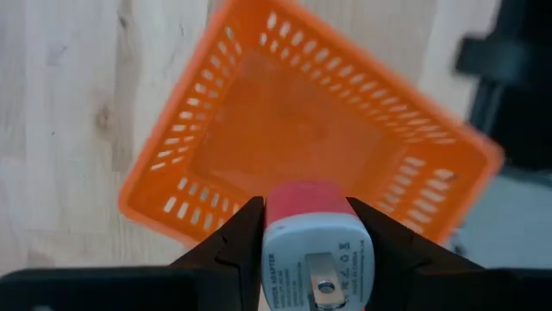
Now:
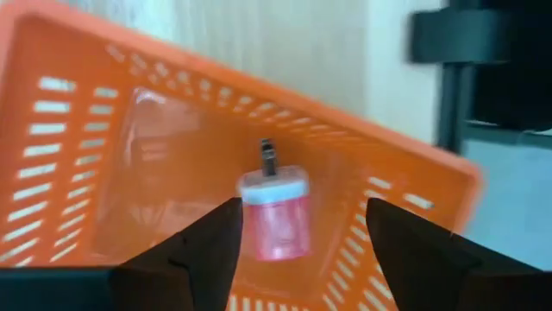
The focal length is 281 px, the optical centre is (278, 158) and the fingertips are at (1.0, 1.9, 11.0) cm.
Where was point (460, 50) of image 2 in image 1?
[495, 70]
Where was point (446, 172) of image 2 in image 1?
[470, 147]
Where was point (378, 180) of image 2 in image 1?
[414, 158]
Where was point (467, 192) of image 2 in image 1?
[484, 169]
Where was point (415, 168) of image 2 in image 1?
[445, 146]
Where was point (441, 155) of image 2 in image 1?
[468, 132]
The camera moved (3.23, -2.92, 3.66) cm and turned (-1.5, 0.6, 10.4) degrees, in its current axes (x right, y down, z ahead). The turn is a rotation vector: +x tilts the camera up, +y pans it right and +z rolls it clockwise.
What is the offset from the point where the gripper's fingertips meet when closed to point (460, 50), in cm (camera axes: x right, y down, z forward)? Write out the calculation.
Match in image 1: (495, 70)
Lens distortion: small
Corrected for the turn = (495, 70) rotated by (1.5, -0.6, -10.4) degrees = (472, 25)
Disparity in y = 25 − 50 = -25 px
Pixels from centre = 25 − 158 = -133 px
Depth = (focal length × move down − pixels from centre × move ahead) ÷ disparity = (281 × (-2.92) − (-133) × 3.66) ÷ (-25) = (-820.52 − (-486.78)) ÷ (-25) = -333.74 ÷ (-25) = 13.3 cm
Right of the camera = (x − centre x) × depth ÷ focal length = (460 − 278) × 13.3 ÷ 281 = 8.6 cm
Down from the camera = (y − centre y) × depth ÷ focal length = (50 − 158) × 13.3 ÷ 281 = -5.1 cm
Offset = (right, down, depth) − fingertips = (8.6, -5.1, 13.3) − (1.0, 1.9, 11.0) = (7.6, -7.0, 2.3) cm
If I closed now, would that point be between the fingertips? no
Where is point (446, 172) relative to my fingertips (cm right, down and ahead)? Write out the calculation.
Match in image 1: (470, 147)
Lens distortion: small
Corrected for the turn = (470, 147) rotated by (1.5, -0.6, -10.4) degrees = (461, 106)
Disparity in y = 106 − 172 = -66 px
Pixels from centre = 106 − 158 = -52 px
Depth = (focal length × move down − pixels from centre × move ahead) ÷ disparity = (281 × (-2.92) − (-52) × 3.66) ÷ (-66) = (-820.52 − (-190.32)) ÷ (-66) = -630.2 ÷ (-66) = 9.5 cm
Right of the camera = (x − centre x) × depth ÷ focal length = (446 − 278) × 9.5 ÷ 281 = 5.7 cm
Down from the camera = (y − centre y) × depth ÷ focal length = (172 − 158) × 9.5 ÷ 281 = 0.5 cm
Offset = (right, down, depth) − fingertips = (5.7, 0.5, 9.5) − (1.0, 1.9, 11.0) = (4.7, -1.4, -1.5) cm
If I closed now, would that point be between the fingertips? maybe
